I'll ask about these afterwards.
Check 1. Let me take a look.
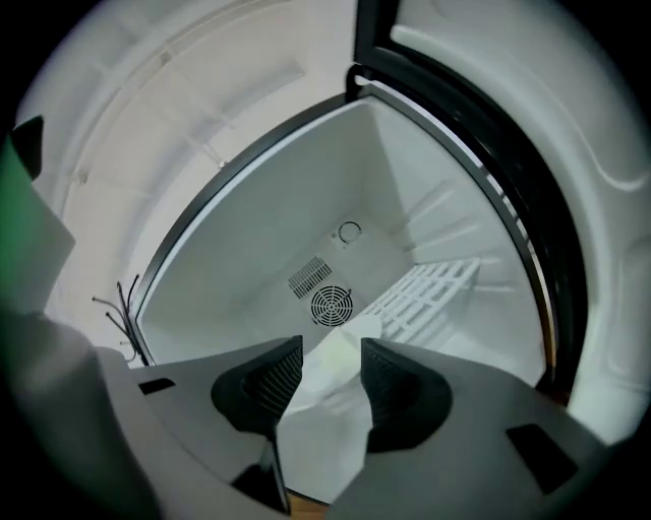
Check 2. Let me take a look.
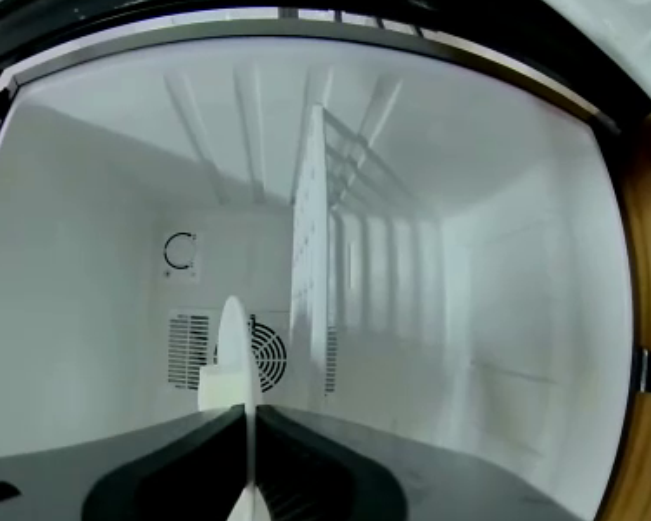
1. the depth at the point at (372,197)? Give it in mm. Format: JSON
{"answer_mm": 294}
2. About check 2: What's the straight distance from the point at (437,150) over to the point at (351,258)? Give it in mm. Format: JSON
{"answer_mm": 157}
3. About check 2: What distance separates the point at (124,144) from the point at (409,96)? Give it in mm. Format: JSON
{"answer_mm": 225}
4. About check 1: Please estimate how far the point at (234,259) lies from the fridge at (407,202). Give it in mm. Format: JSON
{"answer_mm": 257}
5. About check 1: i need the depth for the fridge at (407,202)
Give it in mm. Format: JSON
{"answer_mm": 193}
